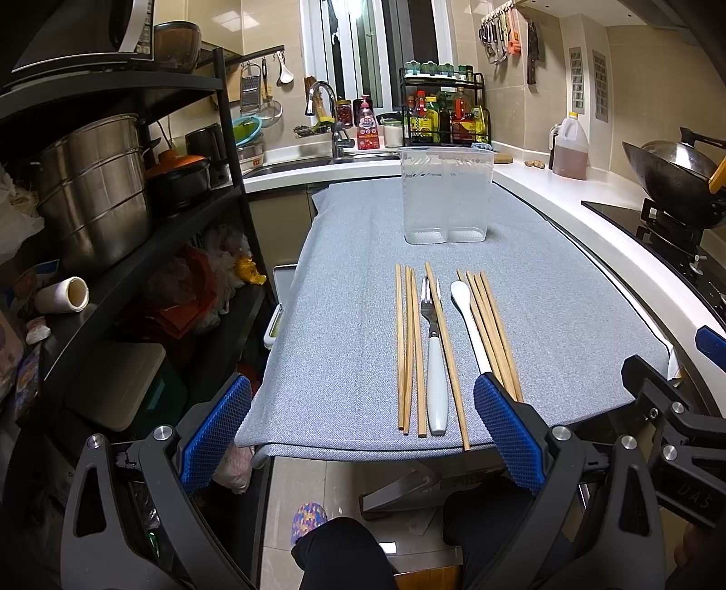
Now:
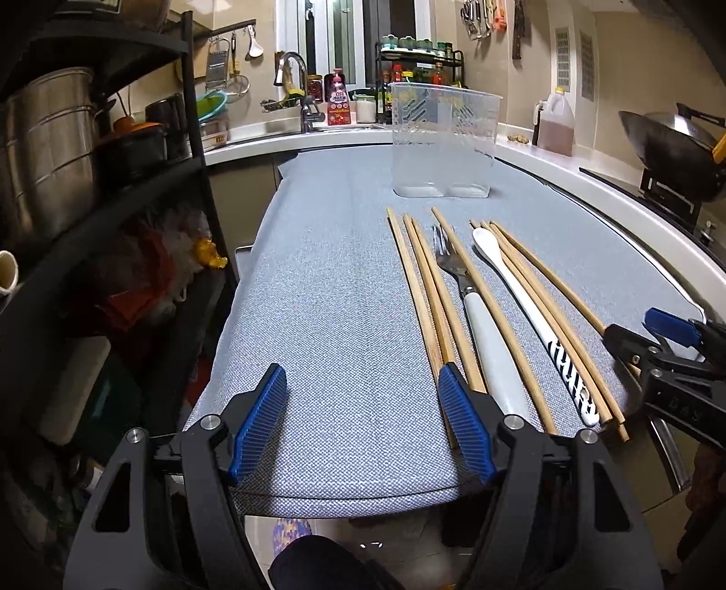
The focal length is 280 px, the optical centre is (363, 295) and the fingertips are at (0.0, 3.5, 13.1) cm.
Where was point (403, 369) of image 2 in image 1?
[379, 383]
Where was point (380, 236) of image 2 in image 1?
[384, 286]
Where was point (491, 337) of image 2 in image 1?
[438, 371]
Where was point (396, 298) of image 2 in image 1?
[385, 337]
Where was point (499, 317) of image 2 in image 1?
[449, 356]
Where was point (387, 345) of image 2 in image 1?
[372, 368]
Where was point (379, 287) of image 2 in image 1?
[375, 328]
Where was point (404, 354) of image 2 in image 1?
[382, 374]
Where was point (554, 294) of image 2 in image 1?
[502, 335]
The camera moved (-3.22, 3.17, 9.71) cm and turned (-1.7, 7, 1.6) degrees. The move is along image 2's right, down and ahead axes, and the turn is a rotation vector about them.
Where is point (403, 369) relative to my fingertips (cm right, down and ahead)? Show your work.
Same point in image 1: (379, 383)
Lens distortion: small
Corrected for the turn = (379, 383) rotated by (1.7, -7, -1.6) degrees = (347, 374)
Disparity in x = 347 - 403 = -56 px
Pixels from centre = 347 - 363 = -16 px
Depth = (focal length × move right - pixels from centre × move ahead) / disparity = (280 × (-3.22) - (-16) × 9.71) / (-56) = (-901.6 - (-155.36)) / (-56) = -746.24 / (-56) = 13.3 cm
Right of the camera = (x - centre x) × depth / focal length = (403 - 363) × 13.3 / 280 = 1.9 cm
Down from the camera = (y - centre y) × depth / focal length = (369 - 295) × 13.3 / 280 = 3.5 cm
Offset = (right, down, depth) - fingertips = (1.9, 3.5, 13.3) - (0.0, 3.5, 13.1) = (1.9, 0.0, 0.2) cm
Would closing now pinch that exact spot? yes
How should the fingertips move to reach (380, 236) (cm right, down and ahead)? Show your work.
Same point in image 1: (384, 286)
Lens distortion: small
Corrected for the turn = (384, 286) rotated by (1.7, -7, -1.6) degrees = (349, 278)
Disparity in y = 278 - 236 = 42 px
Pixels from centre = 278 - 295 = -17 px
Depth = (focal length × move down - pixels from centre × move ahead) / disparity = (280 × 3.17 - (-17) × 9.71) / 42 = (887.6 - (-165.07)) / 42 = 1052.67 / 42 = 25.1 cm
Right of the camera = (x - centre x) × depth / focal length = (380 - 363) × 25.1 / 280 = 1.5 cm
Down from the camera = (y - centre y) × depth / focal length = (236 - 295) × 25.1 / 280 = -5.3 cm
Offset = (right, down, depth) - fingertips = (1.5, -5.3, 25.1) - (0.0, 3.5, 13.1) = (1.5, -8.8, 12.0) cm
Would closing now pinch that exact spot? no
